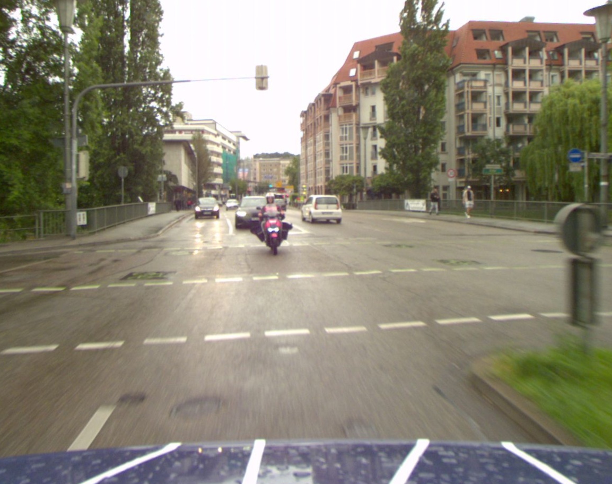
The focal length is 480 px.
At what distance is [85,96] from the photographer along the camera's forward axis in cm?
1594

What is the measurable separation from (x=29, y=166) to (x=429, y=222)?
21.0 meters

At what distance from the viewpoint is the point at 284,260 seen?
13076 mm

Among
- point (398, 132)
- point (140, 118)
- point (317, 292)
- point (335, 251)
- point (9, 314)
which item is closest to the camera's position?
point (9, 314)

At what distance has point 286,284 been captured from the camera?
950 cm

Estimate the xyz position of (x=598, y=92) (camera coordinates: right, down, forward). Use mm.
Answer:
(29268, -15387, 50921)

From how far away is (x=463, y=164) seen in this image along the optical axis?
6325 centimetres

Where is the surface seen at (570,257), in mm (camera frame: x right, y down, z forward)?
(2075, 106, 4099)

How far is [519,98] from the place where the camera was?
63.7 meters

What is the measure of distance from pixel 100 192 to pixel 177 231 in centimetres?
2788

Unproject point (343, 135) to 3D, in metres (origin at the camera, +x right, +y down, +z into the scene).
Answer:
(4.89, -15.33, 68.66)

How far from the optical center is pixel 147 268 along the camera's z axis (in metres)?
11.5

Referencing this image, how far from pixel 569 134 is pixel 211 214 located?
39.0 m

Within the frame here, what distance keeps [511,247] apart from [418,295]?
943 cm

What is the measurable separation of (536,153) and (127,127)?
4338 centimetres

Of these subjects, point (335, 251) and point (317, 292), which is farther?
point (335, 251)

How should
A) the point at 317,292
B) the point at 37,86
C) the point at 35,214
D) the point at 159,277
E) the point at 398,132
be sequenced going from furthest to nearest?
the point at 398,132
the point at 35,214
the point at 37,86
the point at 159,277
the point at 317,292

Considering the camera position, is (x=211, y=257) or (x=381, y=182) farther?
(x=381, y=182)

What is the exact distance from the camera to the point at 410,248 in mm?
15566

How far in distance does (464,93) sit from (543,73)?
33.4 feet

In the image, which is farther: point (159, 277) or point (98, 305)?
point (159, 277)

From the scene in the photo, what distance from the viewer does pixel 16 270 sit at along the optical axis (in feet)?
37.7

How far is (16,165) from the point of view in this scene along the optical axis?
16.6 m
